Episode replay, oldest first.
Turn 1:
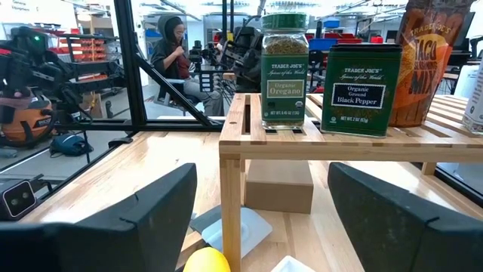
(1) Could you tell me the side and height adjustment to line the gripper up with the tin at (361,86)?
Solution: About 10.0 cm right and 2.0 cm up.
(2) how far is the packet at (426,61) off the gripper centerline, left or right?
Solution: I'd say 17.4 cm right.
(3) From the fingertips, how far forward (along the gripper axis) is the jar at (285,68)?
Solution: Looks like 13.5 cm.
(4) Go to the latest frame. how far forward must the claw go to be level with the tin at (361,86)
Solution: 12.9 cm forward.
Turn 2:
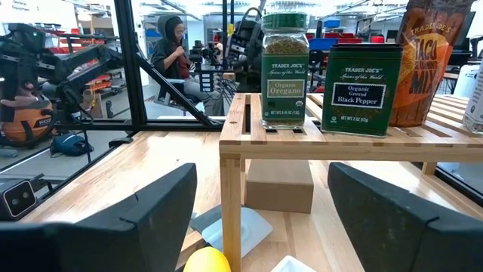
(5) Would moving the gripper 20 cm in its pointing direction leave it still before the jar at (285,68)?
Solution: no
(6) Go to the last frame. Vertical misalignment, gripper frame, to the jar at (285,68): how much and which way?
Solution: Shift 3.4 cm up to line up.
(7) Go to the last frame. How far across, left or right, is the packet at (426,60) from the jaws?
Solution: 17.3 cm right, roughly.
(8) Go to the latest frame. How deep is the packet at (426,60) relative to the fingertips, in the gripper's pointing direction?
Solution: Roughly 15.5 cm.
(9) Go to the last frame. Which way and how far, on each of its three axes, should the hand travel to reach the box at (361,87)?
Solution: 10.0 cm right, 1.9 cm up and 12.8 cm forward, gripper frame.
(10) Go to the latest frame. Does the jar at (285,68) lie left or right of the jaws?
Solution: Confirmed: right.
